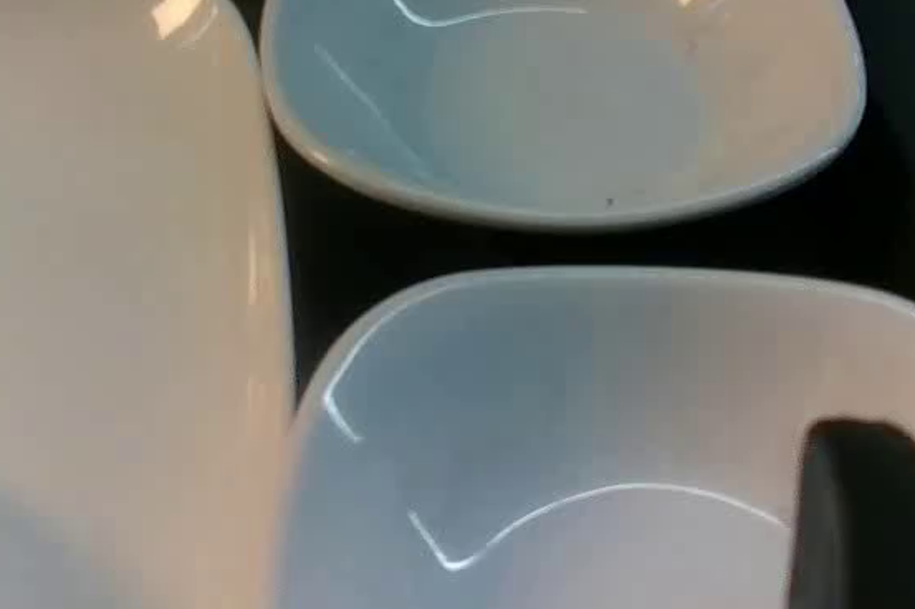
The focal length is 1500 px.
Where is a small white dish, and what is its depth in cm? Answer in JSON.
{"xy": [561, 45], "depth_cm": 36.9}
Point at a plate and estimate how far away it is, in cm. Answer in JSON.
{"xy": [47, 257], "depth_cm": 30.7}
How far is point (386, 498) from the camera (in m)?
0.261
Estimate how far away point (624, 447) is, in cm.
27.8
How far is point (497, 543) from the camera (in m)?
0.261
